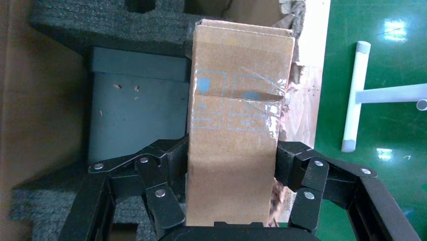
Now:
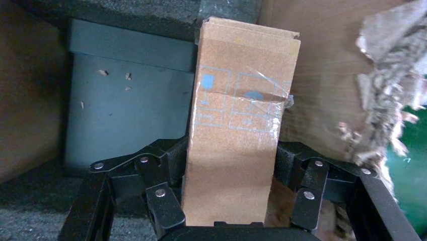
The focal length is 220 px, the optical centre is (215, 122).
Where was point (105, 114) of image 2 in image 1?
[119, 119]
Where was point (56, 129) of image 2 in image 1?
[80, 134]
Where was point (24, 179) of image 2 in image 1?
[58, 173]
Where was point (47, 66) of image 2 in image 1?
[74, 84]
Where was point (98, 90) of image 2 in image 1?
[113, 100]
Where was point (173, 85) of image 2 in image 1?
[173, 93]
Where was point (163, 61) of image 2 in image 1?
[164, 74]
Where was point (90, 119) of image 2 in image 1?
[107, 124]
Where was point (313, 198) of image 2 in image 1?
on the gripper
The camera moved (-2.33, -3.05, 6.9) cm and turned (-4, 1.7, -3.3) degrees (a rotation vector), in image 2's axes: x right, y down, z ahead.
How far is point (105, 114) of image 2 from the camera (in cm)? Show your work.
In image 1: (119, 119)
Lens distortion: small
Corrected for the turn = (119, 119) rotated by (4, -1.7, 3.3) degrees = (111, 98)
Parallax in y = 98 - 114 = -16 px
Pixels from centre = 98 - 122 = -24 px
Depth = (focal length * move down - pixels from centre * move ahead) / parallax = (220 * (-3.05) - (-24) * 6.9) / (-16) = (-671 - (-165.6)) / (-16) = -505.4 / (-16) = 31.6 cm
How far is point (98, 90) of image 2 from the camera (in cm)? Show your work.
In image 1: (113, 100)
Lens distortion: small
Corrected for the turn = (113, 100) rotated by (4, -1.7, 3.3) degrees = (106, 78)
Parallax in y = 78 - 90 = -12 px
Pixels from centre = 78 - 122 = -44 px
Depth = (focal length * move down - pixels from centre * move ahead) / parallax = (220 * (-3.05) - (-44) * 6.9) / (-12) = (-671 - (-303.6)) / (-12) = -367.4 / (-12) = 30.6 cm
